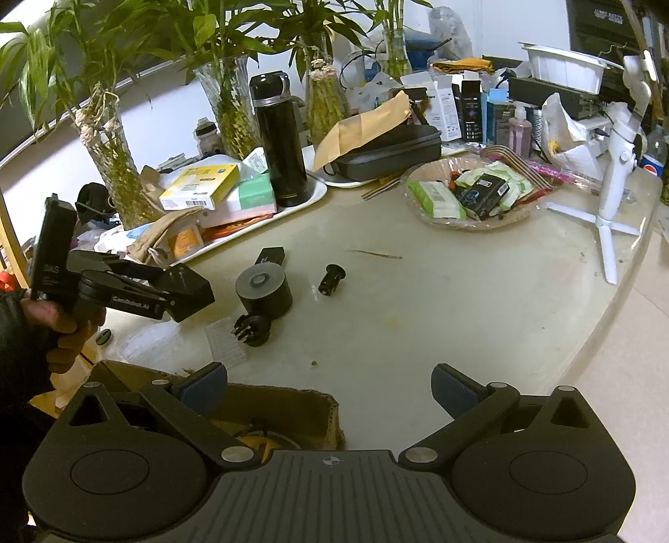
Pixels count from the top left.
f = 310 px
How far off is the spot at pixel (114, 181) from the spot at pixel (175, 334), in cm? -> 36.4
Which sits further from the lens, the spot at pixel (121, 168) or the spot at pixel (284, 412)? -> spot at pixel (121, 168)
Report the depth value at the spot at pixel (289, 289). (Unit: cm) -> 35.0
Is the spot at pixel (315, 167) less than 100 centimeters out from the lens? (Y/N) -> Y
